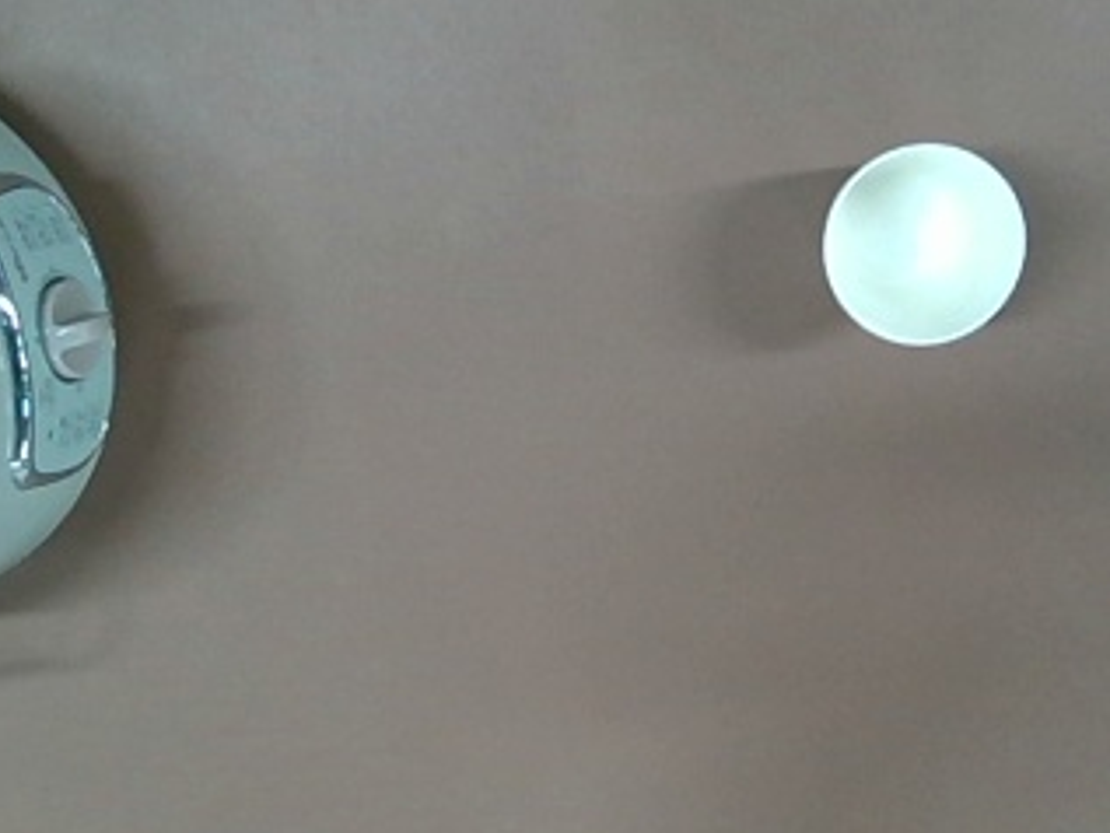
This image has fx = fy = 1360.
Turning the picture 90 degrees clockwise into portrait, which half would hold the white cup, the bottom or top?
Bottom

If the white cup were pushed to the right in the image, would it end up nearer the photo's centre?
No

